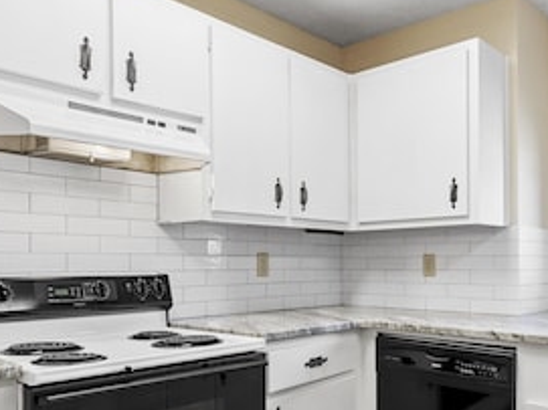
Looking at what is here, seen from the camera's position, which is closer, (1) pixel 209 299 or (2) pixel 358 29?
(1) pixel 209 299

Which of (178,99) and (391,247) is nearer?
(178,99)

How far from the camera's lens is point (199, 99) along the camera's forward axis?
2.42 m

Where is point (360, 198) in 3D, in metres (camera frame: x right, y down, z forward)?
(0.44, -0.02, 3.00)

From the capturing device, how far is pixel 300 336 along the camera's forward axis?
90.6 inches

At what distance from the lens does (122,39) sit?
221 cm

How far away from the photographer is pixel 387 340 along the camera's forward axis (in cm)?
248

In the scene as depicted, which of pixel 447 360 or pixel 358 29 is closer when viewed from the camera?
pixel 447 360

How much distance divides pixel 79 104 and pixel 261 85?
85cm

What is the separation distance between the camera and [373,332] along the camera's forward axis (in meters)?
2.55

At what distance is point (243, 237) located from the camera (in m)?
2.93

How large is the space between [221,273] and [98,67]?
108cm

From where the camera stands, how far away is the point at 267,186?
8.70ft

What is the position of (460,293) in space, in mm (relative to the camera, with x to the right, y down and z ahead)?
(935, 447, 2887)

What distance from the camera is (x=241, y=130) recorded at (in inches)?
102

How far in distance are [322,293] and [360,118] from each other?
0.98m

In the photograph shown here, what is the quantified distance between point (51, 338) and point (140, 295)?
0.39 metres

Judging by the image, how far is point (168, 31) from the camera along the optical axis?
7.69ft

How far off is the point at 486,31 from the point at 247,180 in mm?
1391

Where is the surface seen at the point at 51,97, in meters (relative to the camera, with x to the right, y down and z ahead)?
(-0.69, -0.33, 2.03)

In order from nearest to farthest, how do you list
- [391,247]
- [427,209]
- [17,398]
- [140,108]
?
[17,398]
[140,108]
[427,209]
[391,247]

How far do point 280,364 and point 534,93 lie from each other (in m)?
1.83

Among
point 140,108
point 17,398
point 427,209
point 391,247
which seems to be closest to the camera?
point 17,398
